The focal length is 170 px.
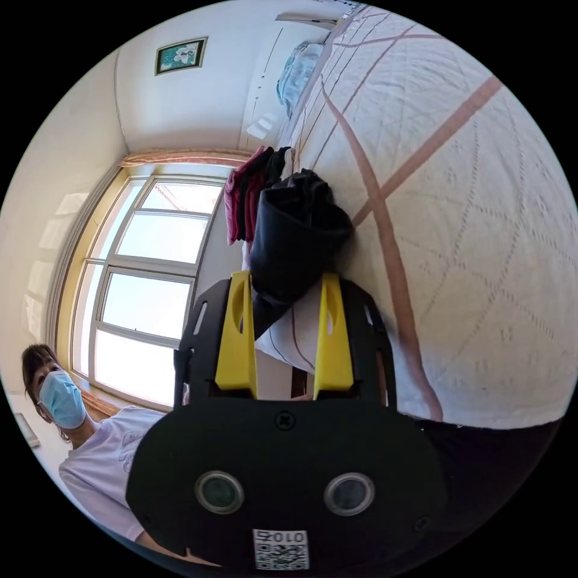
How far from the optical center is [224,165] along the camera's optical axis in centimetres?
195.7

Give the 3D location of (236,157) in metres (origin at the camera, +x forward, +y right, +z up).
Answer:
(1.915, -0.766, 2.012)

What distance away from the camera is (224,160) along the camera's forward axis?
6.184ft

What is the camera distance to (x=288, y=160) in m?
0.521

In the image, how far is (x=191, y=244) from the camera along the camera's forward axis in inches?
75.04

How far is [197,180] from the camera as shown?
2168mm

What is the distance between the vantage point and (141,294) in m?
1.624

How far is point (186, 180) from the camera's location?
2124mm

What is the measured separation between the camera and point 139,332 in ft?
4.922

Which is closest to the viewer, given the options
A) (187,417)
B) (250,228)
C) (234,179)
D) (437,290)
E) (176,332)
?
(187,417)

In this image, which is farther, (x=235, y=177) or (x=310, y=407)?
(x=235, y=177)

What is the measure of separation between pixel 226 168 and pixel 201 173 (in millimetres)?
473

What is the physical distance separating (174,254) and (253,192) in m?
1.886

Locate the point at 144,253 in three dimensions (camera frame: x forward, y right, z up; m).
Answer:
(1.711, -1.939, 0.543)

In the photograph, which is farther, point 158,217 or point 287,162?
point 158,217

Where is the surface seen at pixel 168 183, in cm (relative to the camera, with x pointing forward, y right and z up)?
(202.8, -203.2, 187.5)

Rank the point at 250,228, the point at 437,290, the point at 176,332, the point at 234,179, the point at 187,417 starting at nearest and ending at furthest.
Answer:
1. the point at 187,417
2. the point at 437,290
3. the point at 234,179
4. the point at 250,228
5. the point at 176,332

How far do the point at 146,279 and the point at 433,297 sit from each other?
2.497m

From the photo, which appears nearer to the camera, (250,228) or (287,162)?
(287,162)

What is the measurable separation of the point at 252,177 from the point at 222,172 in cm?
246.2

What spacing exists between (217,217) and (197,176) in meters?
1.233

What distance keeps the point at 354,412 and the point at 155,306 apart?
2.287 m

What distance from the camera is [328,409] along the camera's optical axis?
47mm
